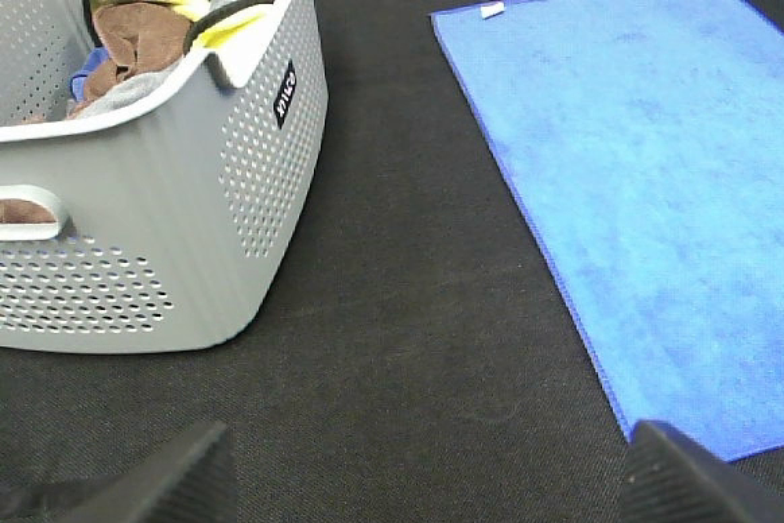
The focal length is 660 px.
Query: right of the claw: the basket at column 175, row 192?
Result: no
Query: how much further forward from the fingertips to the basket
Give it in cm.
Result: 24.9 cm
